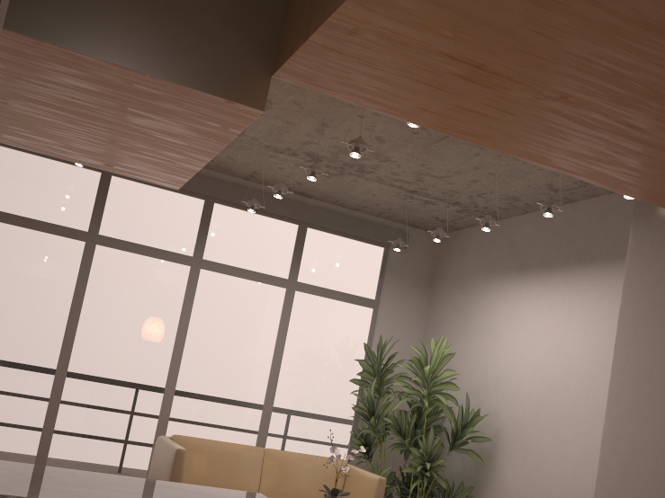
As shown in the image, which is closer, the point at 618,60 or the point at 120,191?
the point at 618,60

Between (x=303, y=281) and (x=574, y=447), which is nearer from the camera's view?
(x=574, y=447)

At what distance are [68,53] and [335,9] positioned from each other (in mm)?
1229

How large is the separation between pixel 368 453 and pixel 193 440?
199cm

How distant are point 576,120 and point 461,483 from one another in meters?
4.48

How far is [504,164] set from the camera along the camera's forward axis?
20.4 ft

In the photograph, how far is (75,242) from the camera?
24.9ft

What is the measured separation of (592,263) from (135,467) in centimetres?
462

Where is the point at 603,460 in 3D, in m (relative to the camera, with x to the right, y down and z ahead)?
(1.65, 1.29, 4.74)

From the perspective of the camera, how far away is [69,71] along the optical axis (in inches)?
146

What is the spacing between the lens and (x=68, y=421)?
740 cm

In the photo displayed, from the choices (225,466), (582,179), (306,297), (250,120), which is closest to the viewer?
(250,120)

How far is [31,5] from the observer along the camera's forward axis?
3.40 meters

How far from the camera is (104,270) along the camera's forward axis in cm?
767

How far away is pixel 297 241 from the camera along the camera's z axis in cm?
841

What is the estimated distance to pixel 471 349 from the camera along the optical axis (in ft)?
25.7

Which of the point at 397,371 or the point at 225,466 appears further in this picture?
the point at 397,371

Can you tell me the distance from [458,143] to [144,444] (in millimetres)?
4187

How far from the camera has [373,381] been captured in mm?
7751

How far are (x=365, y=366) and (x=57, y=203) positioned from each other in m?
3.37

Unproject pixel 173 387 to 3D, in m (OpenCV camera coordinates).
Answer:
(-1.56, 1.36, 7.78)

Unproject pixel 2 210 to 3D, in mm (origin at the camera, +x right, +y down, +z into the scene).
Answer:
(-3019, -345, 7396)

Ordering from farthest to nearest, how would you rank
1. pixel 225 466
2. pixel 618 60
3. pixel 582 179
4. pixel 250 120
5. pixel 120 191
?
pixel 120 191
pixel 225 466
pixel 582 179
pixel 250 120
pixel 618 60
